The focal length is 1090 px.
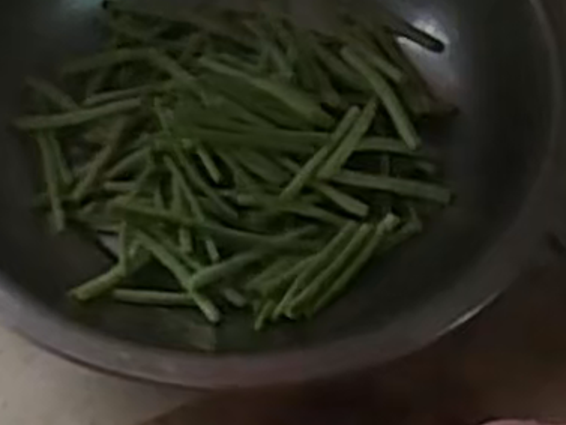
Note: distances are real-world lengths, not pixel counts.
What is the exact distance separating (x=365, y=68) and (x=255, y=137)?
0.242ft

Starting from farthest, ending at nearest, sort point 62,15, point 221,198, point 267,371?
point 62,15 > point 221,198 > point 267,371

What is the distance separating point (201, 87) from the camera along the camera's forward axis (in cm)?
51.7

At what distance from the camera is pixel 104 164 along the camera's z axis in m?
0.531

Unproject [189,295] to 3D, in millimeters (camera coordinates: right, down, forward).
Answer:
(-43, 38, 498)

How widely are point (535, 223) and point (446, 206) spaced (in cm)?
6.3

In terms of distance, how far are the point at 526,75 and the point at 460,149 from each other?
0.048m

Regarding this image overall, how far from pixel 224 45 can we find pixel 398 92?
9.6 cm

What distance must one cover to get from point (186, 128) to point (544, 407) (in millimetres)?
203

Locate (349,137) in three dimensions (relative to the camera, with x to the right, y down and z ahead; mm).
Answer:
(32, -36, 525)

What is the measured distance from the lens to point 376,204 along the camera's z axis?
533 millimetres

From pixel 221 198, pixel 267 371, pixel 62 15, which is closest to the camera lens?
pixel 267 371

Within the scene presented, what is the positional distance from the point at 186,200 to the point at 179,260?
0.097ft

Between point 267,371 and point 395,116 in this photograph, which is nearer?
point 267,371

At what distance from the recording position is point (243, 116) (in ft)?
1.701

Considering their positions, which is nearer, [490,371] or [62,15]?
[490,371]

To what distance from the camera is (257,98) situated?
52.3cm

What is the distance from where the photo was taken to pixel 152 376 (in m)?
0.418

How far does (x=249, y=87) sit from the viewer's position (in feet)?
1.719

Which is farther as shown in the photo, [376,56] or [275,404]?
[376,56]

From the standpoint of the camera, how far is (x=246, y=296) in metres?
0.504

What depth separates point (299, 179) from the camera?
51.3 centimetres

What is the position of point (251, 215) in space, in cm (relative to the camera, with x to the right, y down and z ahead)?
(-1.5, 0.1, 51.1)
